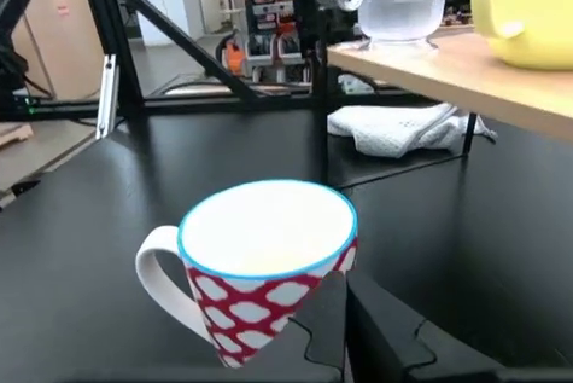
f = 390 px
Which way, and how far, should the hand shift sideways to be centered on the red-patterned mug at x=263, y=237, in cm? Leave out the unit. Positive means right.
-3
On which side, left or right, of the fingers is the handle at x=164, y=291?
left
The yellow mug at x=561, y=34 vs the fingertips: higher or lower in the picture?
higher
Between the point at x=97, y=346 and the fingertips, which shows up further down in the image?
the point at x=97, y=346
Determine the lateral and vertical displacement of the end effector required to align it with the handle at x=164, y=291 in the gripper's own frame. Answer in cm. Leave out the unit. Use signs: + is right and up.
(-9, -6)
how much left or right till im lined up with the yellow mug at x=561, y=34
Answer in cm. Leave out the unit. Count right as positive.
13
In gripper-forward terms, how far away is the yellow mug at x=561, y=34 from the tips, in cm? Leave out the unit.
14
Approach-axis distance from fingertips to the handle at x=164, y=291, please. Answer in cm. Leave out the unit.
10
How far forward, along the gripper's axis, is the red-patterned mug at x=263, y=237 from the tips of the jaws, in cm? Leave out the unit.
8
